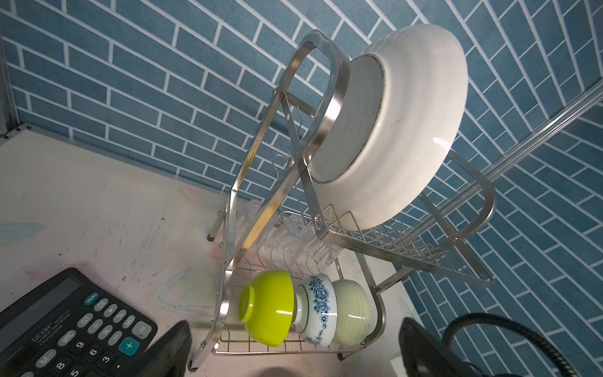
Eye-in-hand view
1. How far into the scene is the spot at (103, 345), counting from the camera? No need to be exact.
It's about 27 centimetres away.
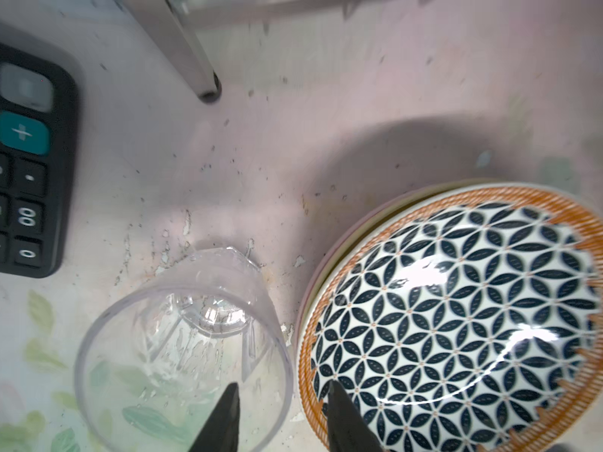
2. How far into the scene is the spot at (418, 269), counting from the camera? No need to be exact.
It's about 17 centimetres away.
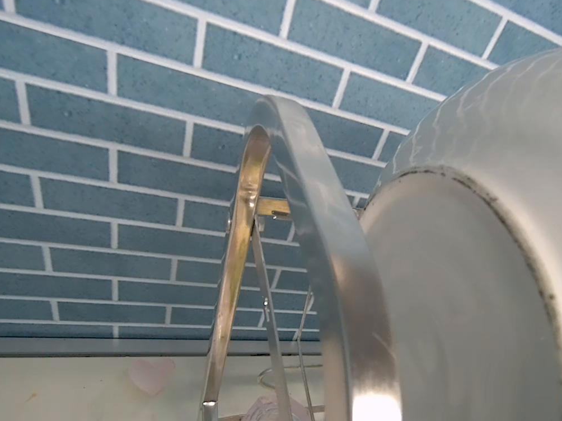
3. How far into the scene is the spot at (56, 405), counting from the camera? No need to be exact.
It's about 44 centimetres away.
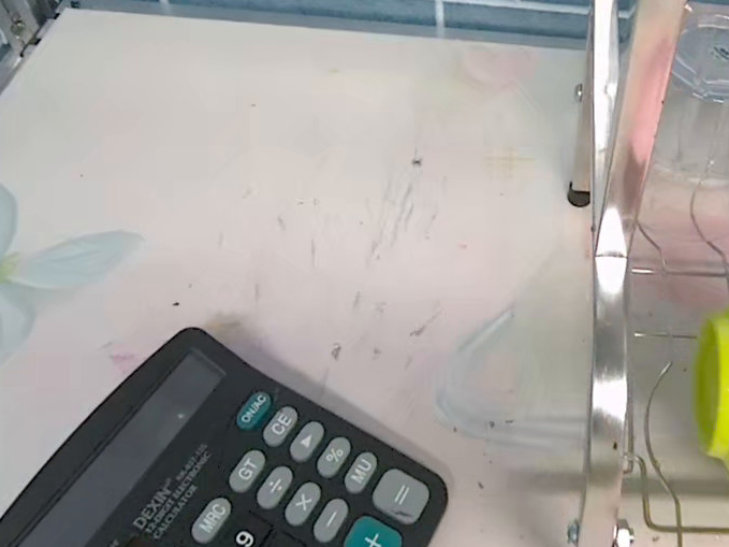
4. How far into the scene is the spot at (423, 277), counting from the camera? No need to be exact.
It's about 43 centimetres away.
